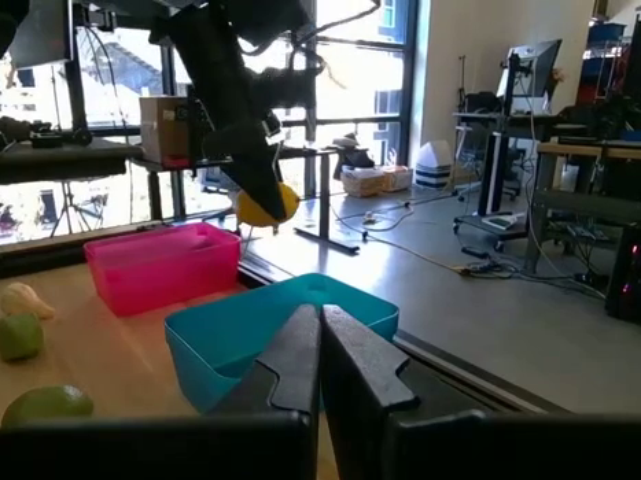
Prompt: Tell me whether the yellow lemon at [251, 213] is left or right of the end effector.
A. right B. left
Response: B

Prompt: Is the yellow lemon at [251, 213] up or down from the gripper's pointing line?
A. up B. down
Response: B

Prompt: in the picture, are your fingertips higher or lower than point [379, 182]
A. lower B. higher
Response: A

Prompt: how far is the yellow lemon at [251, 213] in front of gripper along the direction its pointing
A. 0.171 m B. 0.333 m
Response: B

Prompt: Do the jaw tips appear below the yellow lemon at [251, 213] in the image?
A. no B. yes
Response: B

